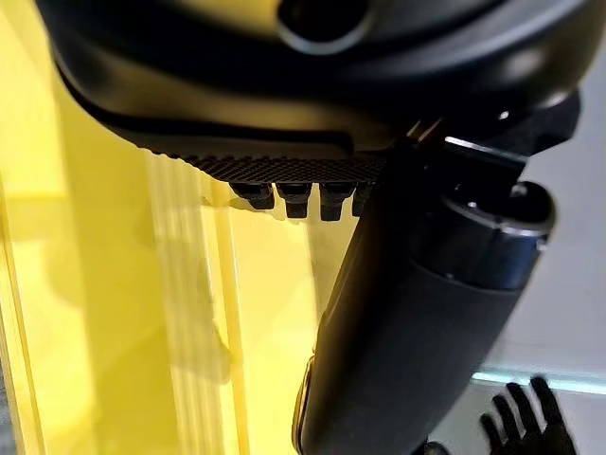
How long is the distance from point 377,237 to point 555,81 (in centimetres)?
3.9

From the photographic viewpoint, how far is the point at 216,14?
0.040 meters

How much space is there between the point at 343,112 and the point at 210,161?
4.0cm

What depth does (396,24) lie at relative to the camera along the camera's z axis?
0.132ft

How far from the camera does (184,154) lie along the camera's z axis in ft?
0.232

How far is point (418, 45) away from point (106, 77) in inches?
2.02

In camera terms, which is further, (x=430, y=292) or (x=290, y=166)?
(x=290, y=166)

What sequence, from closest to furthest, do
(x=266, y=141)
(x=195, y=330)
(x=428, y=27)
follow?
(x=428, y=27)
(x=266, y=141)
(x=195, y=330)

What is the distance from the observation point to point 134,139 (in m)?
0.064

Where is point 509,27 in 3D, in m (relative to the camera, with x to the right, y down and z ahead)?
(0.027, -0.030, 0.040)

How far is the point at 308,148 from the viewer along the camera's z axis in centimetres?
6.3

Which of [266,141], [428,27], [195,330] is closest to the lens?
[428,27]

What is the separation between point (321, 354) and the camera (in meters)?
0.066

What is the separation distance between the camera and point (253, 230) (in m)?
0.171

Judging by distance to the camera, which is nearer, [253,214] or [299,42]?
[299,42]

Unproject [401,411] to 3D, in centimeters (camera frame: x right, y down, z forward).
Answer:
(1.8, 3.7, 6.1)

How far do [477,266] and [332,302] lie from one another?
31 mm

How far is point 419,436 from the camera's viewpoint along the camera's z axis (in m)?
0.065

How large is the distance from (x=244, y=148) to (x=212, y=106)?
0.044 feet

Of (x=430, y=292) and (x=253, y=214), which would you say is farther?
(x=253, y=214)

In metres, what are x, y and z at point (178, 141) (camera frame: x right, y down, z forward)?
(-0.031, -0.022, 0.064)

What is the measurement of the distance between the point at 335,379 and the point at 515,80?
0.211 ft

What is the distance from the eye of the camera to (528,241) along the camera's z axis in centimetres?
4.5
